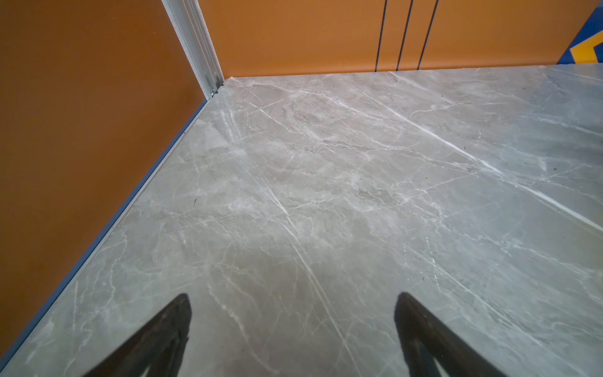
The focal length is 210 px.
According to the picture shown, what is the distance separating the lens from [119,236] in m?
0.225

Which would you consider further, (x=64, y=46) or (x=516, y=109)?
(x=516, y=109)

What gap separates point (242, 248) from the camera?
0.197 metres

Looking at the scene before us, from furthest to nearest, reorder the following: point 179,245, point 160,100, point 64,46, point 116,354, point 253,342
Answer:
1. point 160,100
2. point 64,46
3. point 179,245
4. point 253,342
5. point 116,354

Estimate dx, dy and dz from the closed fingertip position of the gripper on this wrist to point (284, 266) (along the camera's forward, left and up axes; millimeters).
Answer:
(87, 12, -15)

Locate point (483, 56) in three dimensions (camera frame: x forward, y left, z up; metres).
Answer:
(0.359, -0.318, 0.206)

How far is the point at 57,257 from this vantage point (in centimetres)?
23.3

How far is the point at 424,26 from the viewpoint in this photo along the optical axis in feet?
1.133

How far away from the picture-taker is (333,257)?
7.16 inches

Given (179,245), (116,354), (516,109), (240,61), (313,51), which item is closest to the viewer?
(116,354)

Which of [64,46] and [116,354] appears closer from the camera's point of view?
[116,354]

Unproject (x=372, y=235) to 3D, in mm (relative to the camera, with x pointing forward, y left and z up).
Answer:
(189, -68, -42)

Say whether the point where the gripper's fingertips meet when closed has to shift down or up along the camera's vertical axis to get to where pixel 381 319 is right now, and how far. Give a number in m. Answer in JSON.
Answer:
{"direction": "down", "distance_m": 0.039}

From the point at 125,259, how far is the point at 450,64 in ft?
1.784

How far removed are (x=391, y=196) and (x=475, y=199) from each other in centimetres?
7.4

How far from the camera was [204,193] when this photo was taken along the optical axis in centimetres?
24.6

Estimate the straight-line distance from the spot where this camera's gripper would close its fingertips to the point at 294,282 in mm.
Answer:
81

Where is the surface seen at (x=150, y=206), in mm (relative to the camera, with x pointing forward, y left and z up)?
(245, 170, -23)

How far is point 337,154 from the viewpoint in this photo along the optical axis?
25.8cm

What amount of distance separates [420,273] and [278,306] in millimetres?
114

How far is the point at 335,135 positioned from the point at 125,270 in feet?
0.872

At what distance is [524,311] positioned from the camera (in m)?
0.143

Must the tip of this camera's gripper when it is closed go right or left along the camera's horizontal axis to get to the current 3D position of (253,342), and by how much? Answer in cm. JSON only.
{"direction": "left", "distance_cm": 3.1}

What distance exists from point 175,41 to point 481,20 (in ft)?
1.670

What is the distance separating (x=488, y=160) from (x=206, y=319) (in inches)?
12.00

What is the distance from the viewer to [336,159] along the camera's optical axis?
0.832 ft
